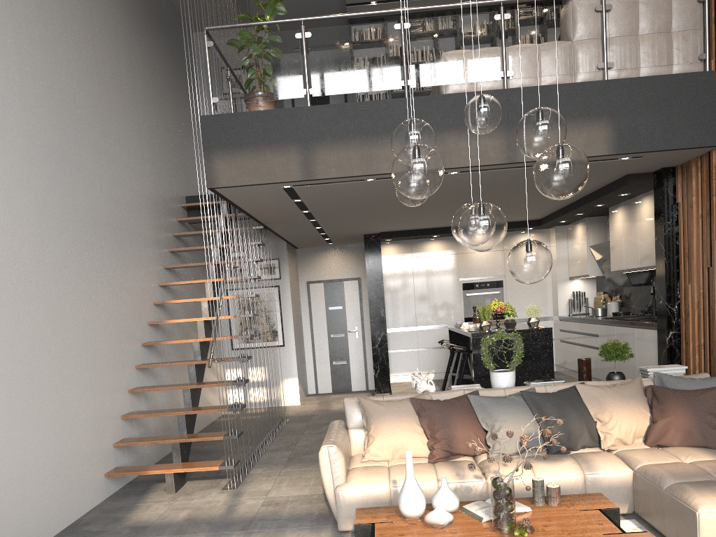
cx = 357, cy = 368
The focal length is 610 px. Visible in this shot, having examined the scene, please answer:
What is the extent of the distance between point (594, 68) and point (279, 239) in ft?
18.8

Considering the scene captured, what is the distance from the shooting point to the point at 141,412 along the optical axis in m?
6.09

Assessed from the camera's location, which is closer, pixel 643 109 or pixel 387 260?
pixel 643 109

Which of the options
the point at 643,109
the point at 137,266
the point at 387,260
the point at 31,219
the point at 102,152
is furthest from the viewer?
the point at 387,260

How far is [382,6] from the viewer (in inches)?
343

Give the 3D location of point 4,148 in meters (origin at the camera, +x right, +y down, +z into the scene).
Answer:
(-2.51, -1.56, 4.35)

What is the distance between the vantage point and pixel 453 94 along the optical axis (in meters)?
5.08

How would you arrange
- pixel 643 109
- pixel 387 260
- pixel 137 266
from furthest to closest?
1. pixel 387 260
2. pixel 137 266
3. pixel 643 109

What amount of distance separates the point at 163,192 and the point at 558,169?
20.2ft

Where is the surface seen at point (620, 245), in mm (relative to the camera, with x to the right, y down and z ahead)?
(3208, -1495, 7478)

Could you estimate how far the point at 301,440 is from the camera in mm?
7359

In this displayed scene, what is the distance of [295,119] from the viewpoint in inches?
202

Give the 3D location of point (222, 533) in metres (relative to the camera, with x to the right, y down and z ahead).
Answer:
(-0.97, 1.19, 4.41)

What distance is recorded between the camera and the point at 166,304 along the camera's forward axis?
7.44 m

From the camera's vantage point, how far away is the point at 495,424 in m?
4.54

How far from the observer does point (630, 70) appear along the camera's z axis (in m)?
5.13

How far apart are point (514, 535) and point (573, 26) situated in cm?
431

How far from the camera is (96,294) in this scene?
5.62 metres

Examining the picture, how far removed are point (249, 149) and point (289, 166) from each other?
36cm

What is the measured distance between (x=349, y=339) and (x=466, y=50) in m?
6.46

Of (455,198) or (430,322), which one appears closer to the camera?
(455,198)

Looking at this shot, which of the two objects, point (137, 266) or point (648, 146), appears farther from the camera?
point (137, 266)

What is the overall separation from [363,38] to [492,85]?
1.16m
